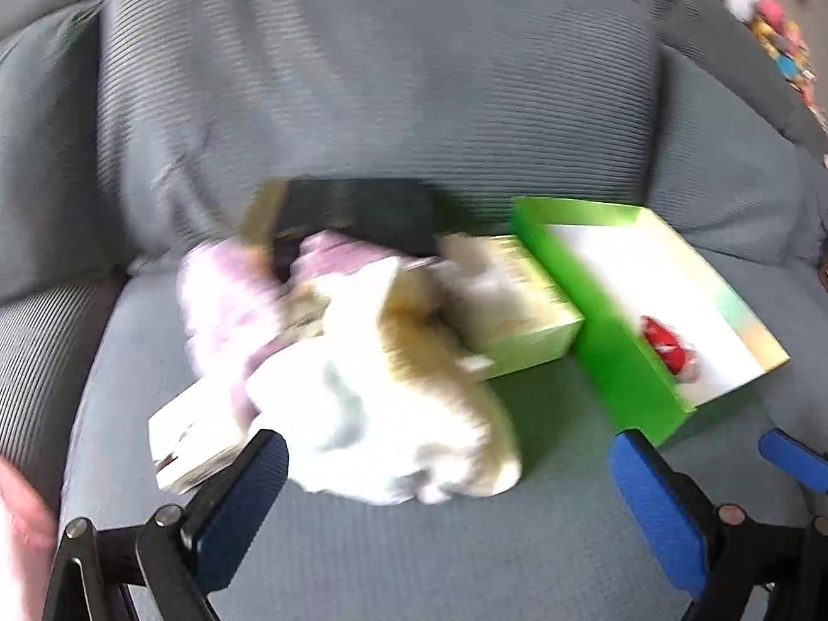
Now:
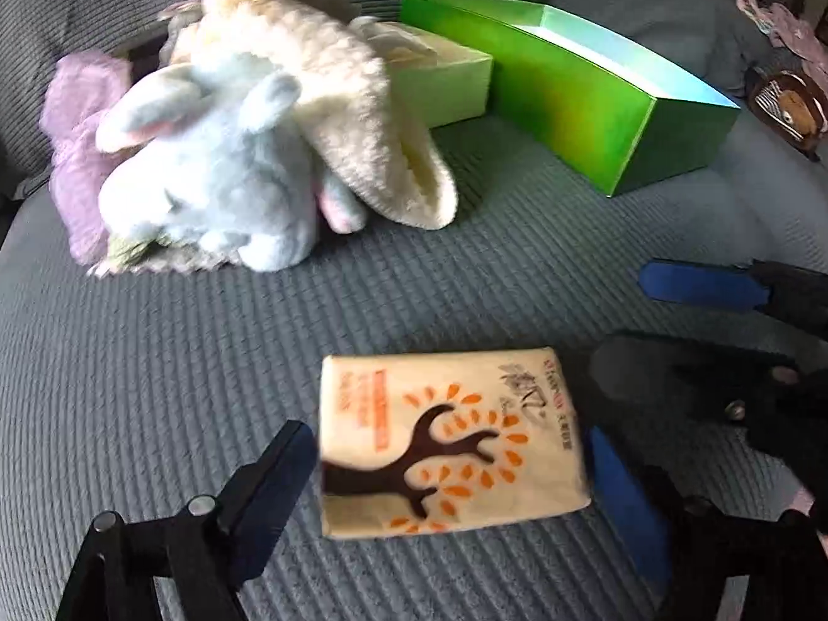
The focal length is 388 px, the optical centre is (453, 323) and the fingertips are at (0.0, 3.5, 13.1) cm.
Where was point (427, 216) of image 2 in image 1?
[491, 485]
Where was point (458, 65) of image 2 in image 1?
[546, 330]
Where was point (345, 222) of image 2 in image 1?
[433, 499]
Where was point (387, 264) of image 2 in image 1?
[453, 520]
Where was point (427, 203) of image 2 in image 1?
[492, 478]
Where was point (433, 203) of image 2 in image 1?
[496, 478]
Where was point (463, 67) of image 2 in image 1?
[549, 331]
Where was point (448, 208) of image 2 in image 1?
[509, 479]
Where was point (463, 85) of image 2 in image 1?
[546, 345]
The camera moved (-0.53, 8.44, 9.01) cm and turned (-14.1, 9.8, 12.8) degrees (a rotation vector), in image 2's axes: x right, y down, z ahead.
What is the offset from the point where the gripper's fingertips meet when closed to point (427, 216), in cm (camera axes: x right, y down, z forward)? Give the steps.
Same point in image 1: (491, 485)
Lens distortion: too large to triangulate
Depth: about 15.2 cm
Right of the camera = (x - centre x) * depth / focal length = (427 - 453) * 15.2 / 388 = -1.0 cm
Down from the camera = (y - centre y) * depth / focal length = (216 - 323) * 15.2 / 388 = -4.2 cm
Offset = (right, down, depth) - fingertips = (-1.0, -4.2, 15.2) - (0.0, 3.5, 13.1) = (-1.0, -7.7, 2.1) cm
Between the fingers? no
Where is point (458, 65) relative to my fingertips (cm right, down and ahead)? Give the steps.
Same point in image 1: (546, 330)
Lens distortion: too large to triangulate
Depth: about 18.8 cm
Right of the camera: about 0.3 cm
Down from the camera: about -14.8 cm
Offset = (right, down, depth) - fingertips = (0.3, -14.8, 18.8) - (0.0, 3.5, 13.1) = (0.3, -18.3, 5.7) cm
Between the fingers? no
